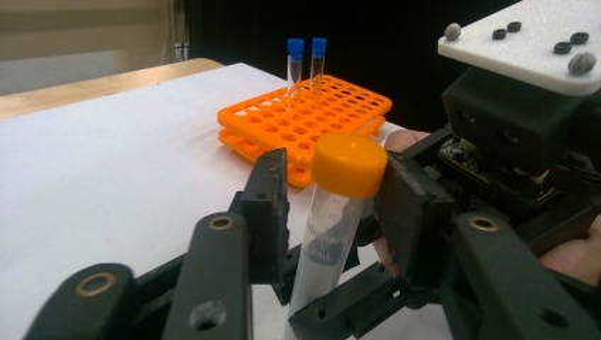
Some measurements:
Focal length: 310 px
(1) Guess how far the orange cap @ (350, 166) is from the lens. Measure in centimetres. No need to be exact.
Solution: Roughly 8 cm.
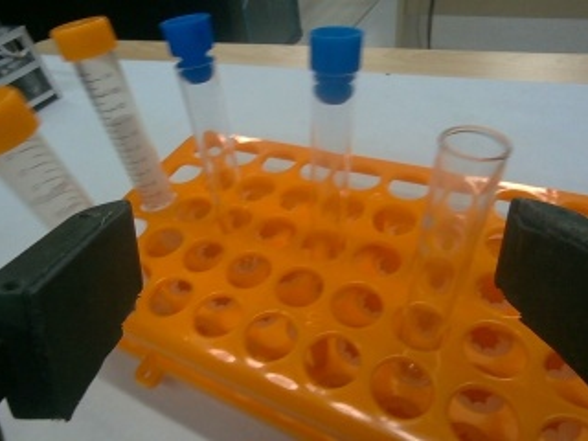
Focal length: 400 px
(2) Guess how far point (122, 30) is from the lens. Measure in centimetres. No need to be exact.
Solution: Roughly 125 cm.
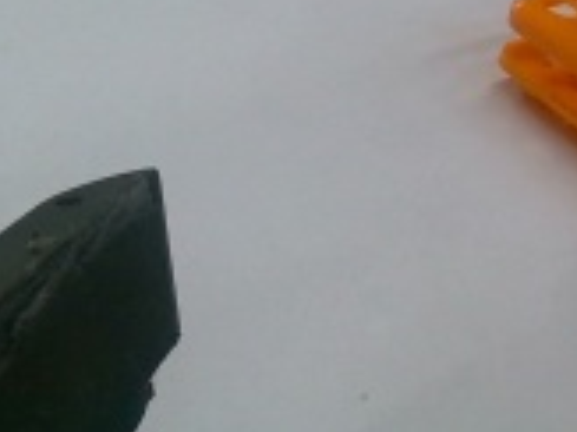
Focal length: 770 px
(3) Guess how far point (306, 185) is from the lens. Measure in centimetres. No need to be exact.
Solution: Roughly 30 cm.
